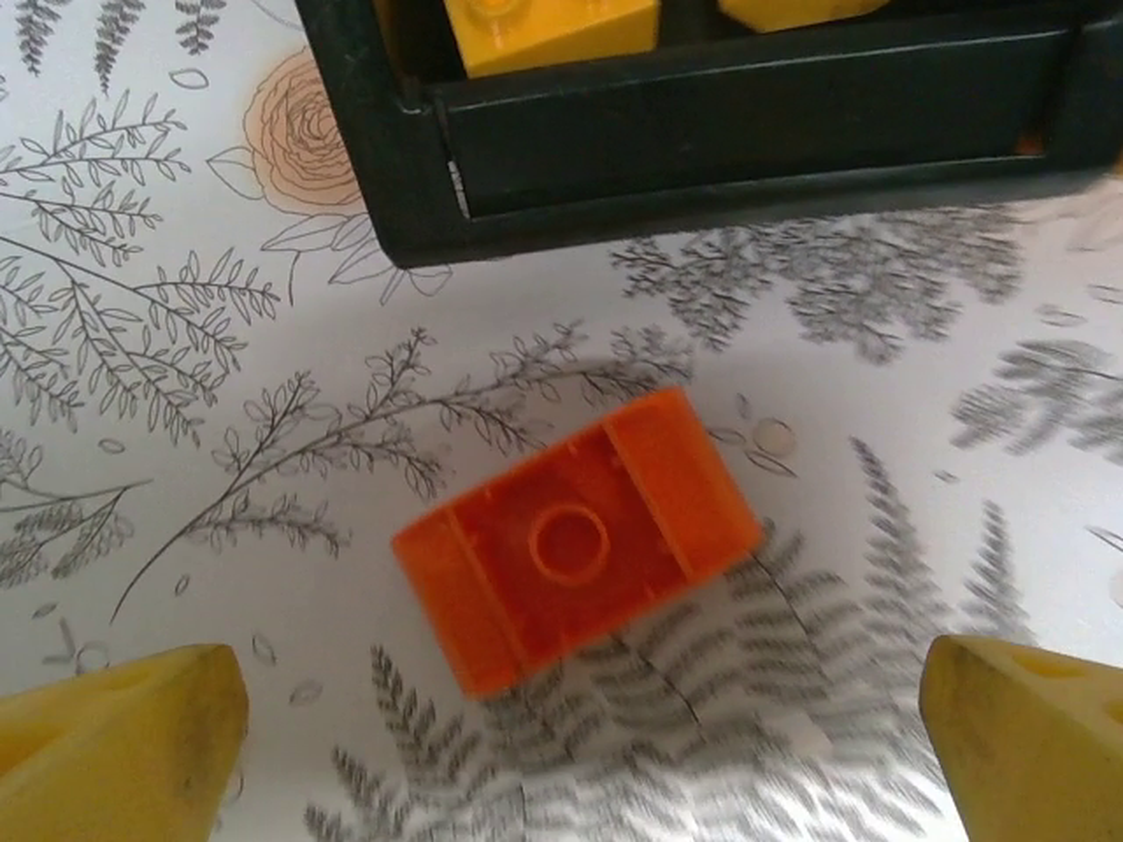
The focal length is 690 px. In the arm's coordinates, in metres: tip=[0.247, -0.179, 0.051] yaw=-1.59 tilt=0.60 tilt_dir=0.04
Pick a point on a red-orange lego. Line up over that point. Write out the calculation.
Red-orange lego: pixel (576, 539)
Where the gripper would land: (584, 648)
Gap right in the picture ≈ -0.001 m
Gap up in the picture ≈ 0.018 m
Picture right, in the arm's axes = (cos(yaw), sin(yaw)) = (cos(-1.59), sin(-1.59)) = (-0.019, -1.000)
Picture up, in the arm's axes = (-sin(yaw), cos(yaw)) = (1.000, -0.019)
Move = gap right * picture right + gap up * picture up = -0.001 * (-0.019, -1.000) + 0.018 * (1.000, -0.019) = (0.018, 0.001) m
Goal = tip + move = (0.247, -0.179) + (0.018, 0.001) = (0.265, -0.178) m
Length of the move = sqrt(0.018^2 + 0.001^2) = 0.018 m
Lined up before the move (within 0.02 m)? 0.018 < 0.02, so yes
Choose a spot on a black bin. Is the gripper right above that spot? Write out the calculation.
Black bin: pixel (737, 141)
Where the gripper would land: (584, 648)
Gap right in the picture ≈ 0.025 m
Gap up in the picture ≈ 0.079 m
Picture right, in the arm's axes = (cos(yaw), sin(yaw)) = (cos(-1.59), sin(-1.59)) = (-0.019, -1.000)
Picture up, in the arm's axes = (-sin(yaw), cos(yaw)) = (1.000, -0.019)
Move = gap right * picture right + gap up * picture up = 0.025 * (-0.019, -1.000) + 0.079 * (1.000, -0.019) = (0.079, -0.027) m
Goal = tip + move = (0.247, -0.179) + (0.079, -0.027) = (0.326, -0.206) m
Length of the move = sqrt(0.079^2 + (-0.027)^2) = 0.083 m
Lined up (within 0.02 m)? 0.083 >= 0.02, so no
